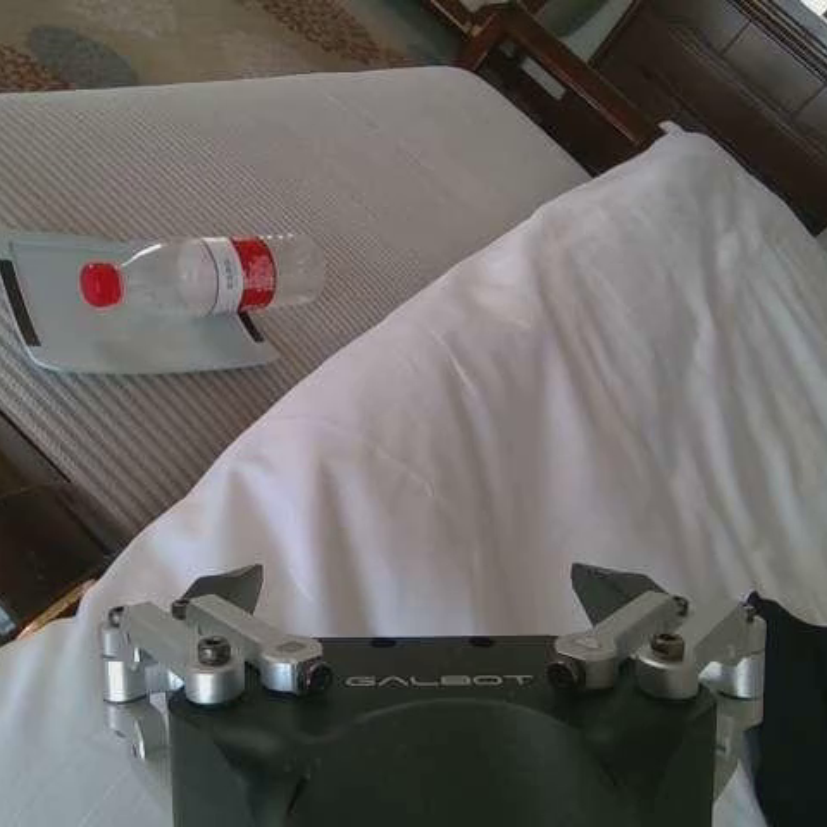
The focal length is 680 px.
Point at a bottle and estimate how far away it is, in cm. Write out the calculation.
Location: (185, 276)
Edges: (81, 282), (324, 273)
Apparent size = √((324 − 81)² + (282 − 273)²) = 243 px
Physical size ≈ 20.9 cm
Distance from the camera = focal length × physical size ÷ apparent size = 680 × 20.9 ÷ 243 = 58.5 cm
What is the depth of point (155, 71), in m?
1.692
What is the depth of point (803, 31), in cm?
237.5
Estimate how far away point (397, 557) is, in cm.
27.8
